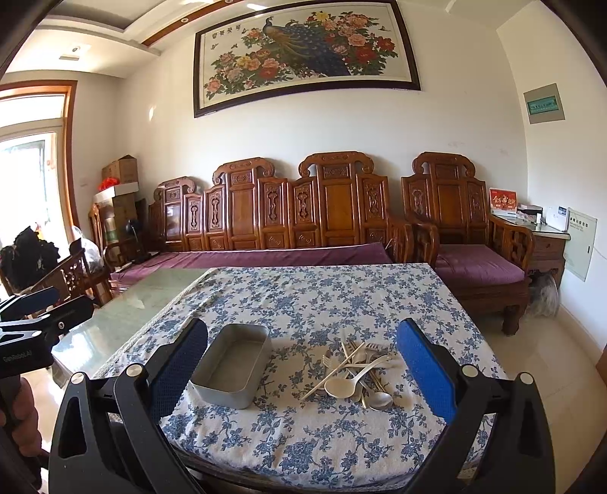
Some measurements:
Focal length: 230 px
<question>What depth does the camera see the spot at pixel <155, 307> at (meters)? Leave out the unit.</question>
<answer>0.74</answer>
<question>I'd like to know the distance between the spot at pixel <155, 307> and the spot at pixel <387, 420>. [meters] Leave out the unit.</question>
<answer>0.82</answer>
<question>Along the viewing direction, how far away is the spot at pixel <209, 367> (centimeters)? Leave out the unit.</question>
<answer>44</answer>
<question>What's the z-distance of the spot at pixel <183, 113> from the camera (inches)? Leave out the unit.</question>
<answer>63</answer>
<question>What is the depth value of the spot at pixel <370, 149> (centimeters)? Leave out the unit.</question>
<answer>148</answer>
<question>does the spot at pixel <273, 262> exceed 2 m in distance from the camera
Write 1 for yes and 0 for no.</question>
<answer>0</answer>
